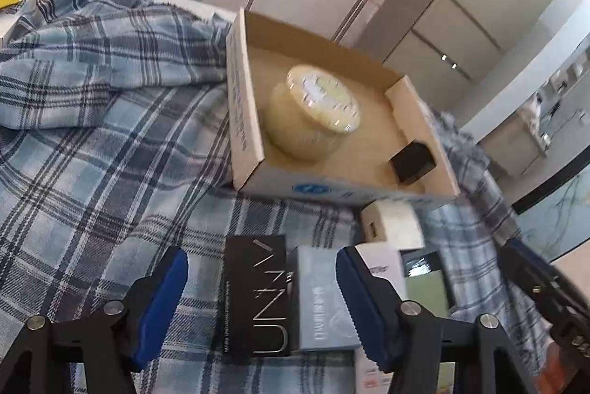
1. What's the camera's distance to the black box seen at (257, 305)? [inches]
5.3
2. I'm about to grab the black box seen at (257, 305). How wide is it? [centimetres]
3.3
